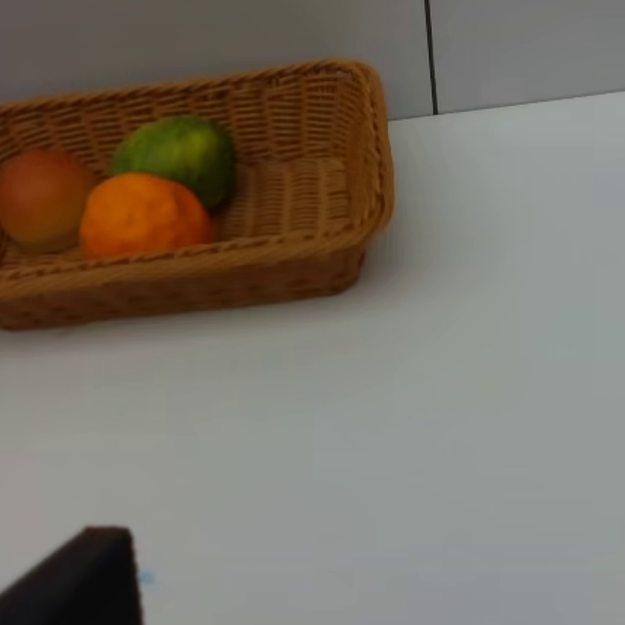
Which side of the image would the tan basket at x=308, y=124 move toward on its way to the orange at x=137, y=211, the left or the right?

left

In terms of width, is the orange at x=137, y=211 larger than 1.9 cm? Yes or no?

yes

